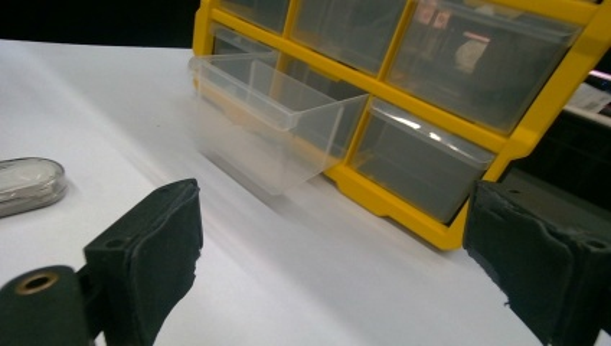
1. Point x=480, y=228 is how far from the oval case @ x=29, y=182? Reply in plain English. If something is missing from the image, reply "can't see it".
The actual distance between the oval case @ x=29, y=182 and point x=480, y=228 is close to 0.27 meters.
